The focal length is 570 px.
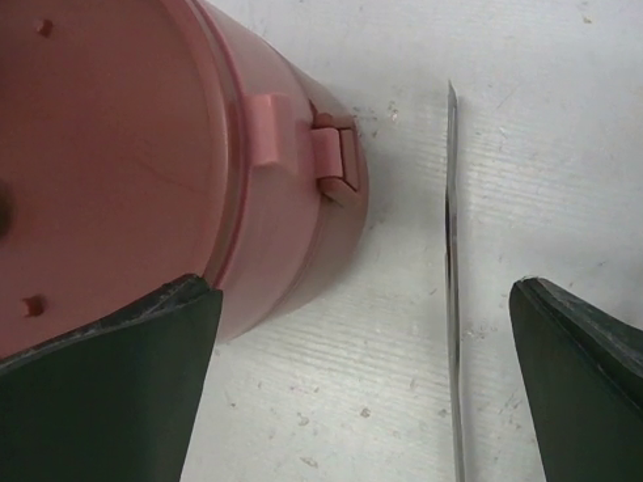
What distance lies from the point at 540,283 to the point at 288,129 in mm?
84

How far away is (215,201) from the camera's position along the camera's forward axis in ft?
0.515

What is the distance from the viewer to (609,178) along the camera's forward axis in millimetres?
274

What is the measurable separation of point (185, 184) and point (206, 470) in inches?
9.56

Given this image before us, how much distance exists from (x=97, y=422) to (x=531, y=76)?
26.7cm

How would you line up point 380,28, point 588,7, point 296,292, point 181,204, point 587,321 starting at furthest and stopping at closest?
point 380,28 > point 588,7 > point 296,292 > point 181,204 > point 587,321

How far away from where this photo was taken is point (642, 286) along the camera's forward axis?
270mm

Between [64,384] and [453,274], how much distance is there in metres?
0.241

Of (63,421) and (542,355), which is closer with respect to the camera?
(63,421)

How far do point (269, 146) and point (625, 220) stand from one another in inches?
7.92

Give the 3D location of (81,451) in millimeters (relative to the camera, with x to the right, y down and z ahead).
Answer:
(-34, 30, 86)

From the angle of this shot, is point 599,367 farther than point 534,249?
No

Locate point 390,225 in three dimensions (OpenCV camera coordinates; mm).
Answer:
(39, -8, 312)

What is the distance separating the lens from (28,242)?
0.187 m

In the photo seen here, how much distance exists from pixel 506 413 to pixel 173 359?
22.3 cm

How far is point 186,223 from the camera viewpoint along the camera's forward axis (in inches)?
6.66

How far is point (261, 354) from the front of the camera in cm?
34.0

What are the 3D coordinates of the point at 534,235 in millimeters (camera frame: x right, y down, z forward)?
(111, -3, 287)

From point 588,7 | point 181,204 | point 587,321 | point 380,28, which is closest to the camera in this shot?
point 587,321

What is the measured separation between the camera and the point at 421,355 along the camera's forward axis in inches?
12.15

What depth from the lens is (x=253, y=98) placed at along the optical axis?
16.1cm

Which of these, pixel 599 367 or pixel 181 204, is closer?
pixel 599 367

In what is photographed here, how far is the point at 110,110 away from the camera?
6.96 inches
